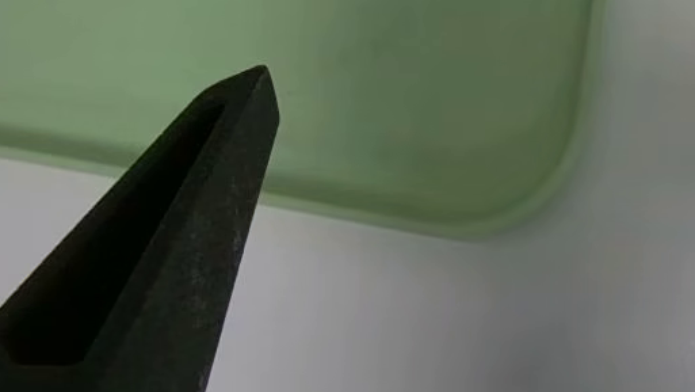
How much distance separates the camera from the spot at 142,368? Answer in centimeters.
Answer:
8.5cm.
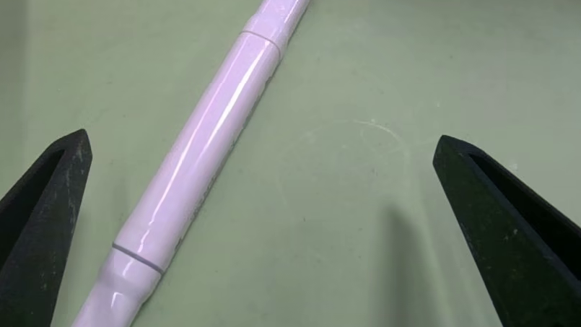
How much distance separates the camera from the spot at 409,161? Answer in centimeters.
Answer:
15.7cm.
